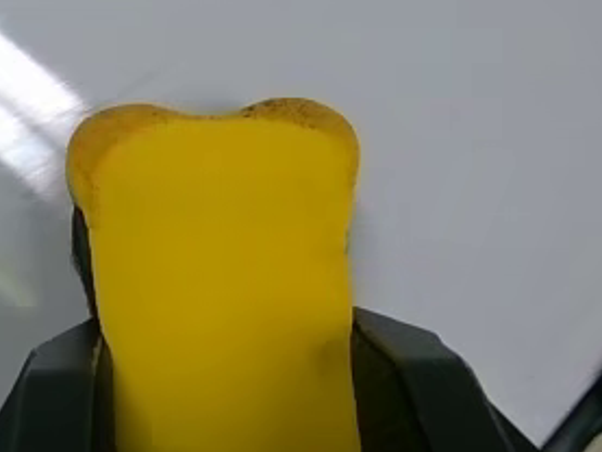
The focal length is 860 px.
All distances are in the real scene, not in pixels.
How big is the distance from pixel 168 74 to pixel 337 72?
26mm

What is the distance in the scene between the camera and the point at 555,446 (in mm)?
128

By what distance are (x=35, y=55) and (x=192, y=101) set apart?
0.98 inches

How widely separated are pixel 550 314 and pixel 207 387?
6.0 centimetres

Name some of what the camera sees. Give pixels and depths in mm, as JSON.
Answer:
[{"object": "smooth yellow oblong eraser", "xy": [222, 405], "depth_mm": 90}]

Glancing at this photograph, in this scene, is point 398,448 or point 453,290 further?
point 453,290

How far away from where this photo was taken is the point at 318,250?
0.099 metres

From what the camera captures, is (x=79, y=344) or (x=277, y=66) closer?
(x=79, y=344)

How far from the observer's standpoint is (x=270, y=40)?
13.5cm

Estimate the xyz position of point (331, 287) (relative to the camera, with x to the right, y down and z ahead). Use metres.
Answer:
(0.003, 0.007, 0.099)

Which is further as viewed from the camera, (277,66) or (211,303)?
(277,66)

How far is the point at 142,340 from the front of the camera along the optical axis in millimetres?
90

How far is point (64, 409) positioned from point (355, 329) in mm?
36

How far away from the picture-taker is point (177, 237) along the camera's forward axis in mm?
95

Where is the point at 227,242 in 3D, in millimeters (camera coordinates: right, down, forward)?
(-8, 2, 96)

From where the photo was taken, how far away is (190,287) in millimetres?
93

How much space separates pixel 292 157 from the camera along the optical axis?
102 mm

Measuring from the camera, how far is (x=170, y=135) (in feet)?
0.322
